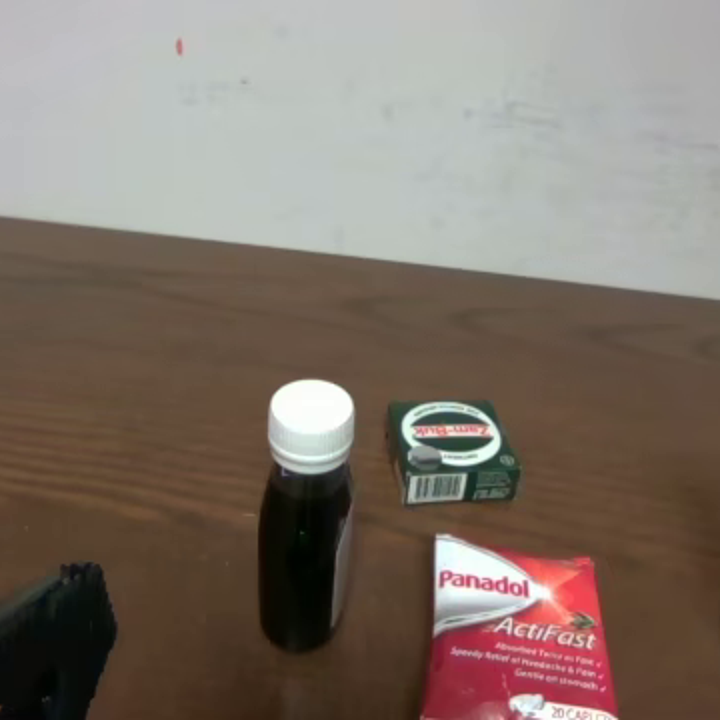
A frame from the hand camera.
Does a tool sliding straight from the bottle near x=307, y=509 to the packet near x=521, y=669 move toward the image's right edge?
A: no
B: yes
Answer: B
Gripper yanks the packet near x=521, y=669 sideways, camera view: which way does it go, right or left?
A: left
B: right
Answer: A
